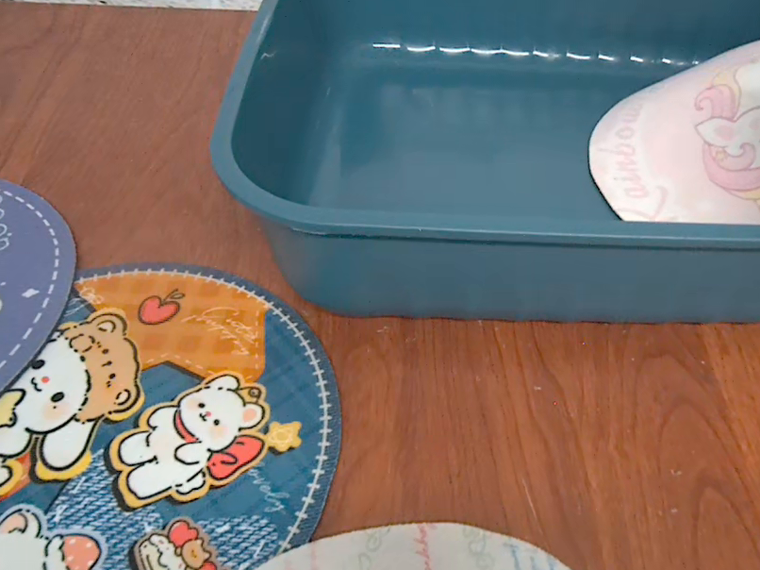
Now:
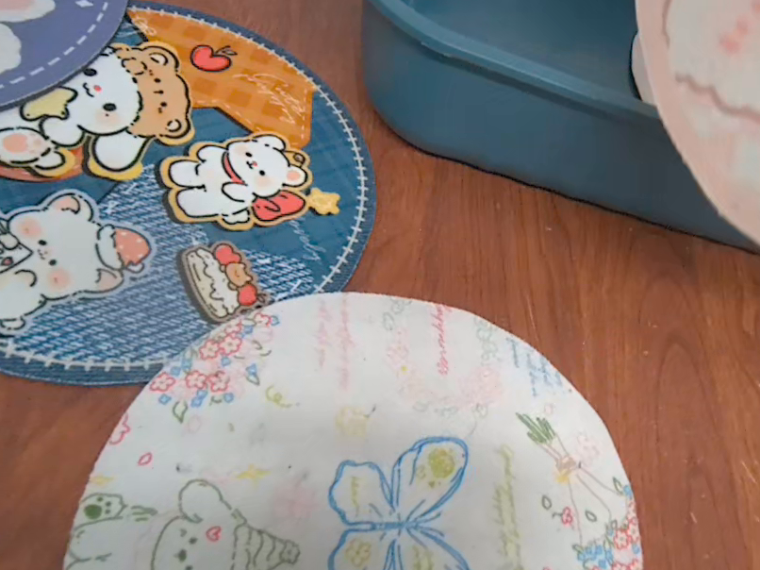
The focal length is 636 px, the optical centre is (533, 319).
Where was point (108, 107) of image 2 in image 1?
[56, 397]
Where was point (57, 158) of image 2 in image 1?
[5, 472]
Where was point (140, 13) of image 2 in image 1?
[87, 283]
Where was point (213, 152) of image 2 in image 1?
[164, 414]
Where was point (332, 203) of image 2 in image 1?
[293, 434]
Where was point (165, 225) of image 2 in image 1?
[116, 517]
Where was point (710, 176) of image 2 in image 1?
moved
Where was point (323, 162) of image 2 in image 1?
[281, 389]
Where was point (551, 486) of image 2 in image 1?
out of view
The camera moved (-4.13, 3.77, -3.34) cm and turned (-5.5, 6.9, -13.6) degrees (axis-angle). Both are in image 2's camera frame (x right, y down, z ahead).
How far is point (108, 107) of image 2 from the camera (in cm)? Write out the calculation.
Match in image 1: (56, 397)
Lens distortion: small, but non-square pixels can throw off triangulation
Depth by eye ≈ 25.3 cm
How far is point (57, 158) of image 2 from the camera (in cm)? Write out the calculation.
Match in image 1: (5, 472)
Lens distortion: small, but non-square pixels can throw off triangulation
Depth by eye ≈ 23.6 cm
